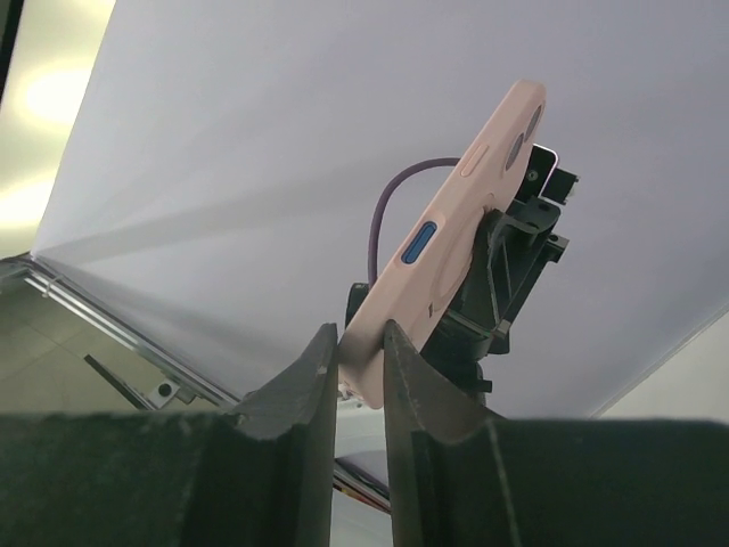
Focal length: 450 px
1. What's the lateral misalignment of the case at 456,228 relative to the jaws?
Laterally, the case at 456,228 lies away from the gripper tips by 3.4 cm to the right.
2. How much does the wrist need to advance for the fingertips to be even with the case at 456,228?
The forward distance from the fingertips along the gripper's pointing direction to the case at 456,228 is 3.0 cm.
